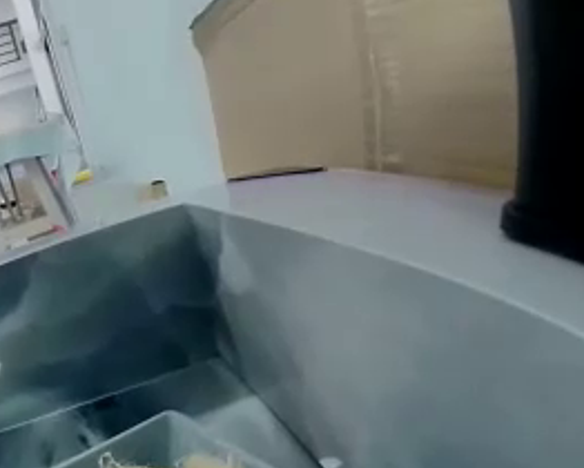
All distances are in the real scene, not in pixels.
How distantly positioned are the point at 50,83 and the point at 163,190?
17.269ft

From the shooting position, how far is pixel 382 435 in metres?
0.117

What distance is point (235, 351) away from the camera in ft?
0.765

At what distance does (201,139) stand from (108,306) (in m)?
0.410

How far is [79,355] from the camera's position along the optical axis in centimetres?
19.8

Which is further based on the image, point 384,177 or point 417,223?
point 384,177

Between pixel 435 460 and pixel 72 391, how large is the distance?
0.243 metres

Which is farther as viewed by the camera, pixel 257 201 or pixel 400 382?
pixel 257 201

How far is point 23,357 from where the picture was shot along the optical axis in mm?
172

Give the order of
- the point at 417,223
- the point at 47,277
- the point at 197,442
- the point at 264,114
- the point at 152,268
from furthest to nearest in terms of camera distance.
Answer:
the point at 264,114 > the point at 152,268 > the point at 47,277 > the point at 197,442 > the point at 417,223

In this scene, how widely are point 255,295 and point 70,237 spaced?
127 mm

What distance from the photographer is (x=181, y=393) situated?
0.736 ft

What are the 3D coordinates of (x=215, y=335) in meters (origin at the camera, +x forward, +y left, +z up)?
(0.265, 0.062, -0.083)

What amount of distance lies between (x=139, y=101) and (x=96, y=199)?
12.79 inches

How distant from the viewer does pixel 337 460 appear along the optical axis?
0.481 feet

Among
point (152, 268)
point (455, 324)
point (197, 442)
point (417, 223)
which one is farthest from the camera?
point (152, 268)

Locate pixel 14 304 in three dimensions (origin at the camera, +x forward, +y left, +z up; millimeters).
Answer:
(166, 177, -36)

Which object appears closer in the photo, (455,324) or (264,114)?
(455,324)

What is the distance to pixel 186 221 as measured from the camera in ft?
0.761

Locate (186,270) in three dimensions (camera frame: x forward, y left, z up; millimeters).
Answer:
(241, 77, -25)

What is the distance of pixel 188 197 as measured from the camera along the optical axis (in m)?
0.248

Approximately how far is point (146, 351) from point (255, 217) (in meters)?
0.153

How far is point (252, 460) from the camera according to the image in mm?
140
